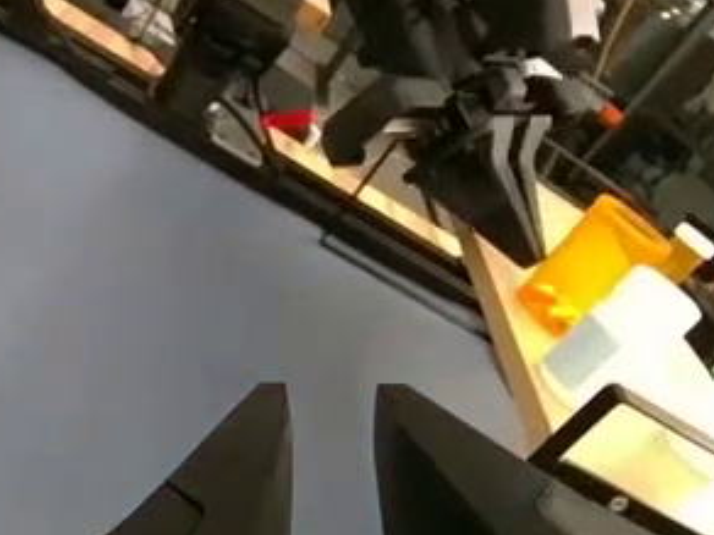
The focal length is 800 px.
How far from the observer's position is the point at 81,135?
0.59 m

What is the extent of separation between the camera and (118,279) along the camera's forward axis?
1.574 feet

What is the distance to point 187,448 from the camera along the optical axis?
40.2cm

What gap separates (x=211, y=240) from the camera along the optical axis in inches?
23.18

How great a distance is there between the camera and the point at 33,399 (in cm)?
36.2

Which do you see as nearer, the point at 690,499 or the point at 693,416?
the point at 690,499

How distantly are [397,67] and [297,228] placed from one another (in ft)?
0.97

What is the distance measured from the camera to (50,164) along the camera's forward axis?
1.748ft

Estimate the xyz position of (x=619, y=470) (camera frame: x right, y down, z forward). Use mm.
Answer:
(102, 80, 324)

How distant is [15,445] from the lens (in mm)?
335

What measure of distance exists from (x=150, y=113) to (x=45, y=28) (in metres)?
0.11

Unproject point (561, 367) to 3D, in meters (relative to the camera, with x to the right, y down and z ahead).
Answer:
(0.082, 0.041, 0.336)

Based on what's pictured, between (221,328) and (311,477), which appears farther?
(221,328)

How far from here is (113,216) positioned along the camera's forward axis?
53.2 cm

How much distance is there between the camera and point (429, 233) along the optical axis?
0.84 metres

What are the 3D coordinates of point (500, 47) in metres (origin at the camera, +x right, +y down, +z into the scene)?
(0.069, -0.109, 0.407)

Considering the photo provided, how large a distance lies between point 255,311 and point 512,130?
21.9cm

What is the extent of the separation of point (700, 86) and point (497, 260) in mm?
4173

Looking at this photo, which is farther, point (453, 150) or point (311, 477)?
point (311, 477)

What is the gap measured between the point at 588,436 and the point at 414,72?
7.93 inches

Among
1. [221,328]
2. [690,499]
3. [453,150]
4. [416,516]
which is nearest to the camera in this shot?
[416,516]

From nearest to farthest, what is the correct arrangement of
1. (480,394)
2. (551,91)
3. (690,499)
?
(690,499) → (551,91) → (480,394)
